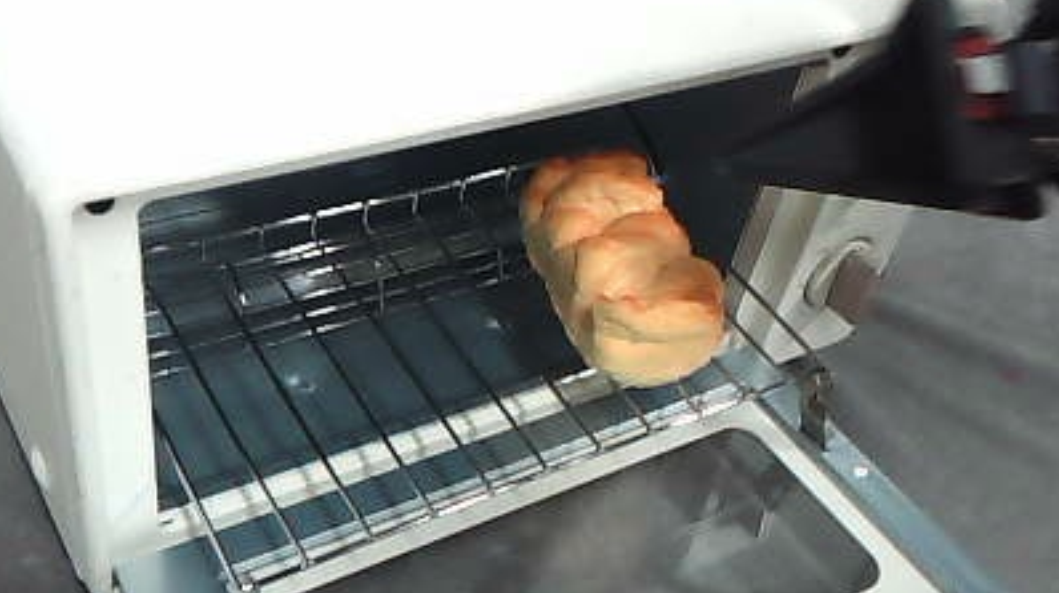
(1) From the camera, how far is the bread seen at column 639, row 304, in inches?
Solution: 17.2 inches
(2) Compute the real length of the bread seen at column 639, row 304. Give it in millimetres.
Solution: 100 millimetres
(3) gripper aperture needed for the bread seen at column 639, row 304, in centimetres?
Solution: 5.6 centimetres
